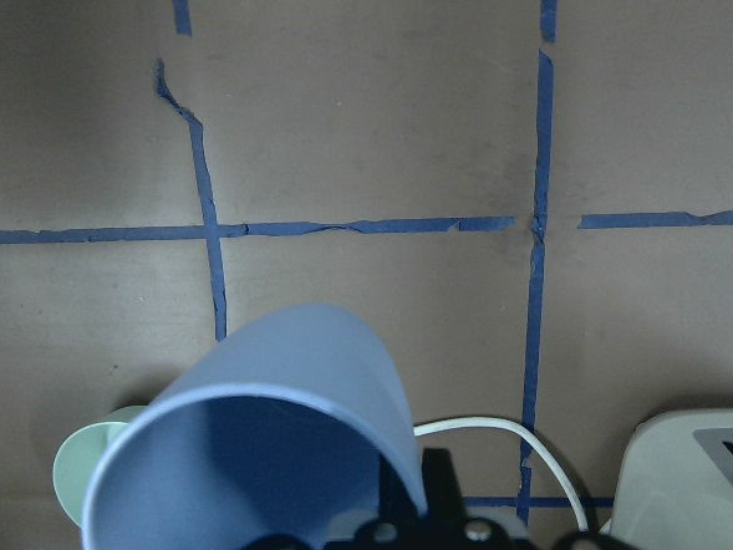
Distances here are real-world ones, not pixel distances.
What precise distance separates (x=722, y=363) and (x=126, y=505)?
42.7cm

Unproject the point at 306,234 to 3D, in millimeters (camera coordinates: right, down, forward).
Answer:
(-43, -29, 416)

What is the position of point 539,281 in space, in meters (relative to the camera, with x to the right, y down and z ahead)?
(0.125, 0.005, 0.414)

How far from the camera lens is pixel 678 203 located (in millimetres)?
389

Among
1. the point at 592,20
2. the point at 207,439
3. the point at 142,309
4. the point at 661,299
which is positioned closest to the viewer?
the point at 207,439

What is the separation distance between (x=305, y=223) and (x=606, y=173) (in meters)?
0.211

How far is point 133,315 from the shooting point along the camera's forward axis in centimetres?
44.7

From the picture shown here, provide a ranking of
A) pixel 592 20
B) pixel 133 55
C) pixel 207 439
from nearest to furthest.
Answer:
pixel 207 439, pixel 592 20, pixel 133 55

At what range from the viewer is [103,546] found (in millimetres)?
138

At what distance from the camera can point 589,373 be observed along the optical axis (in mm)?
433

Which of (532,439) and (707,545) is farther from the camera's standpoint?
(532,439)

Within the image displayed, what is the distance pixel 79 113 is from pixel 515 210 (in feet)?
1.019

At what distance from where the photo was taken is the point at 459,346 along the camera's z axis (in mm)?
435

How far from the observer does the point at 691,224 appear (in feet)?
1.290

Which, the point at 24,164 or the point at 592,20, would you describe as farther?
the point at 24,164

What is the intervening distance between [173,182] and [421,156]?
0.176 meters

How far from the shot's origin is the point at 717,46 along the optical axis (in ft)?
1.170

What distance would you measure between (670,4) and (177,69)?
12.54 inches

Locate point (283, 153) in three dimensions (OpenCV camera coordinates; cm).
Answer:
(-5.8, -8.4, 39.9)

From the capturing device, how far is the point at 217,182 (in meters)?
0.409

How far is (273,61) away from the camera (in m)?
0.380

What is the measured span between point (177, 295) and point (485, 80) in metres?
0.271

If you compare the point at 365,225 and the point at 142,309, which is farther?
the point at 142,309
